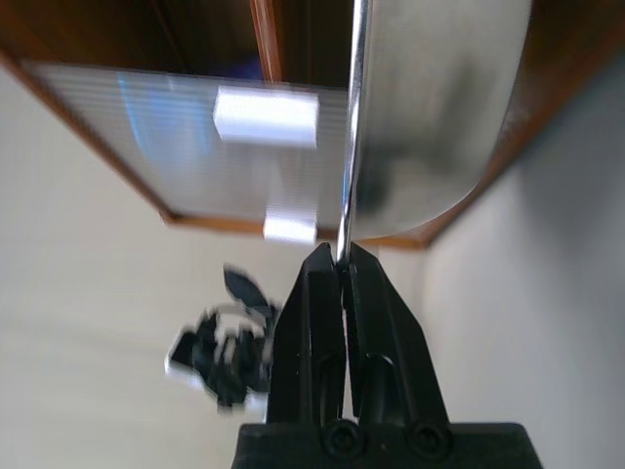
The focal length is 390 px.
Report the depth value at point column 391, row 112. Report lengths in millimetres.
101 mm
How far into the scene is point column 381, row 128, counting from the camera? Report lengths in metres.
0.102 m
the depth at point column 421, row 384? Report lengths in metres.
0.066 m
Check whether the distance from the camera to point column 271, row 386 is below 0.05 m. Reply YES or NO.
NO
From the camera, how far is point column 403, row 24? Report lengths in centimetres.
9.0 cm
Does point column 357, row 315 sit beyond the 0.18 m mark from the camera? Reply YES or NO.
NO
